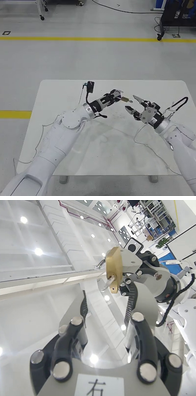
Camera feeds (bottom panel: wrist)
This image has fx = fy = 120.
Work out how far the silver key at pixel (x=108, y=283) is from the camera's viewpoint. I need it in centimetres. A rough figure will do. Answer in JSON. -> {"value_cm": 17}
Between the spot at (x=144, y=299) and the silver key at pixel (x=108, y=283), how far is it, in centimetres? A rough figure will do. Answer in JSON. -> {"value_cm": 7}
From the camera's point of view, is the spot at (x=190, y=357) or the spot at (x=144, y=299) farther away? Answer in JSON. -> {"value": "spot at (x=190, y=357)"}
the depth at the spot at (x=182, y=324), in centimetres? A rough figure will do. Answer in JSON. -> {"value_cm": 33}
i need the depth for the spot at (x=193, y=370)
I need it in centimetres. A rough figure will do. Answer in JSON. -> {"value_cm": 36}
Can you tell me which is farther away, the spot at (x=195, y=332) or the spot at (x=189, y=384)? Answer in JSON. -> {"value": "spot at (x=189, y=384)"}
